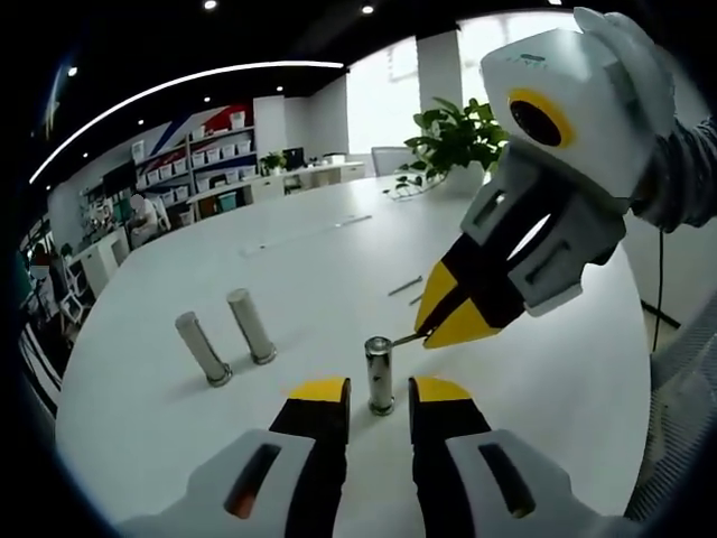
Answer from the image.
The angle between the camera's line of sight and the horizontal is 28°.
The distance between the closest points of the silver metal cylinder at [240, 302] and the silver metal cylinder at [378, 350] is 3.7 inches.
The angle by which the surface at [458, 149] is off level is 73°.
